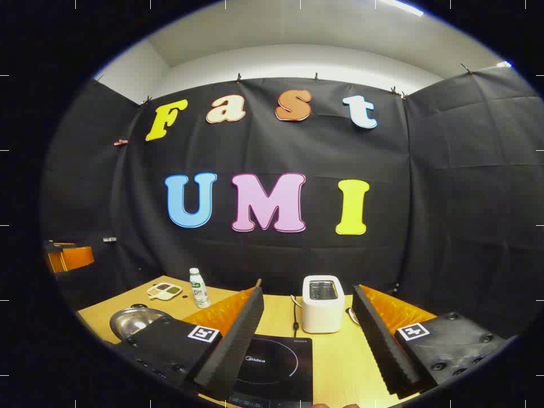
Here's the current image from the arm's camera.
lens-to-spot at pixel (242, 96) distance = 95.7 centimeters
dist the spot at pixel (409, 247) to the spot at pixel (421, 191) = 38.3 centimeters
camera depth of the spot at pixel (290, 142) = 92.0 centimeters
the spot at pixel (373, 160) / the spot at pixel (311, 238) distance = 59.9 centimeters
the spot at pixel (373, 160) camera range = 87.6 centimeters
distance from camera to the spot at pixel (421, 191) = 77.5 centimeters
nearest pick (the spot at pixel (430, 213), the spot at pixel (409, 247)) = the spot at pixel (430, 213)
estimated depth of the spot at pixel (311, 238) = 90.1 centimeters
